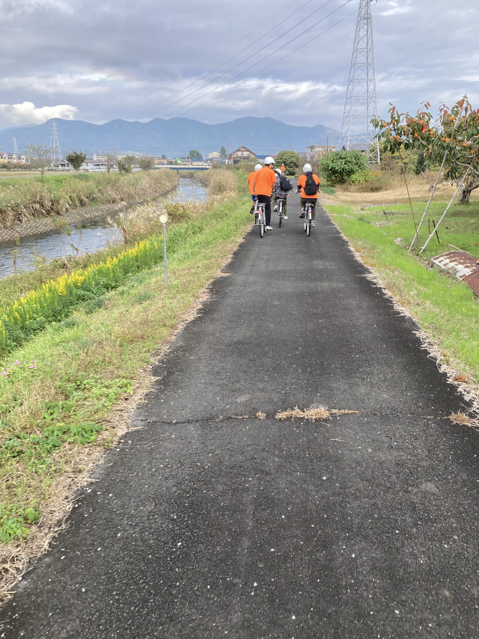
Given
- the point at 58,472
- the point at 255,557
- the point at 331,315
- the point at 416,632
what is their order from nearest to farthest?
the point at 416,632
the point at 255,557
the point at 58,472
the point at 331,315

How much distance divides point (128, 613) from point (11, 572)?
77 cm

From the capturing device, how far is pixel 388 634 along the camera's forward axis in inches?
83.1

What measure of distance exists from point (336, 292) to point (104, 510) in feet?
20.3

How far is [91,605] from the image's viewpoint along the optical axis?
2.28 m

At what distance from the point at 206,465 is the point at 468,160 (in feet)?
43.5

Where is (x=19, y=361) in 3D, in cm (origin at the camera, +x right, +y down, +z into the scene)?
(-248, 48, 490)

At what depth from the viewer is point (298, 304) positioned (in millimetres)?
7445

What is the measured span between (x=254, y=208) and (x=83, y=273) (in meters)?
5.50

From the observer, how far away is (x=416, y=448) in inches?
141

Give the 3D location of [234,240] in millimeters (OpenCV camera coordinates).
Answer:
(-147, -2417, 13351)

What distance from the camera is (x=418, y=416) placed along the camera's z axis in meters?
4.06

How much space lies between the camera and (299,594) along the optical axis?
2.31 meters

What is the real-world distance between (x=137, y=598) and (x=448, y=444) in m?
2.69

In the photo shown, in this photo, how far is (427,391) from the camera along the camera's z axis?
178 inches

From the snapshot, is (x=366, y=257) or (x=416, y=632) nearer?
(x=416, y=632)

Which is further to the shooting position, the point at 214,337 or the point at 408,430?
the point at 214,337

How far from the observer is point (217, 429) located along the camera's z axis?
3.86m

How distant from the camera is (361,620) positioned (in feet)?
7.14

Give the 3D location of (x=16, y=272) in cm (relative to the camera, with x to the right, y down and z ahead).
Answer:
(-725, -152, 1423)

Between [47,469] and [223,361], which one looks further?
[223,361]

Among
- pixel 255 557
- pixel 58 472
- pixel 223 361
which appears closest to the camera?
pixel 255 557

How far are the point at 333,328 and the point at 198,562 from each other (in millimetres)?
4341
